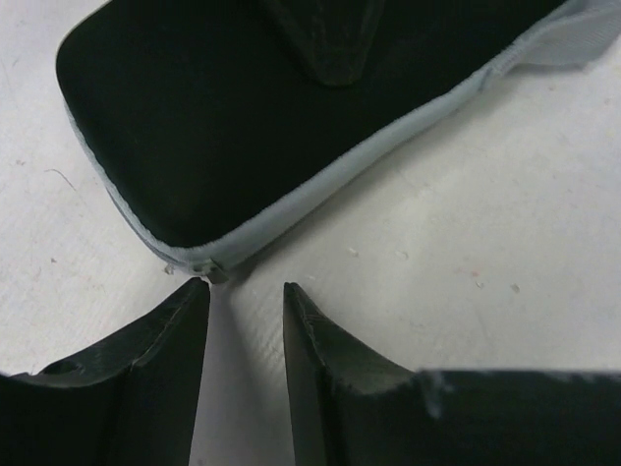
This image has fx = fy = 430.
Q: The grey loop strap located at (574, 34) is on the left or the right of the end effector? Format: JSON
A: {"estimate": "right"}
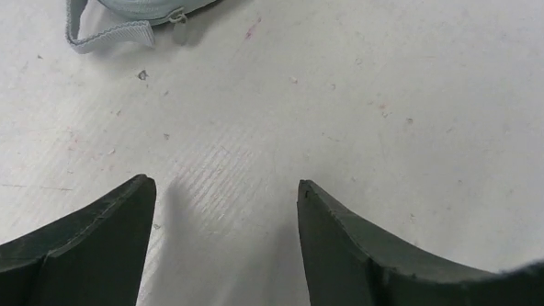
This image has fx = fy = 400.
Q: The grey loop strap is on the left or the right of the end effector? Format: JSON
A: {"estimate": "left"}
